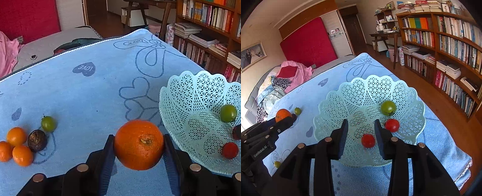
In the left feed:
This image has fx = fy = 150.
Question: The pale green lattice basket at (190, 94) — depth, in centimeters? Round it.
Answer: 27 centimeters

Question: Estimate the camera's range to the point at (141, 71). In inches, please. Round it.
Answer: 15 inches

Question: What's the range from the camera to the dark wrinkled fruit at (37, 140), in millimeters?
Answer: 232 millimeters

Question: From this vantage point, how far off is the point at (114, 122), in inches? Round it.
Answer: 11 inches

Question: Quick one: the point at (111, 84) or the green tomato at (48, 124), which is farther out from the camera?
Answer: The point at (111, 84)

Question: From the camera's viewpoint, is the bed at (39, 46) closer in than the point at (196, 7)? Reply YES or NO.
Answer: NO

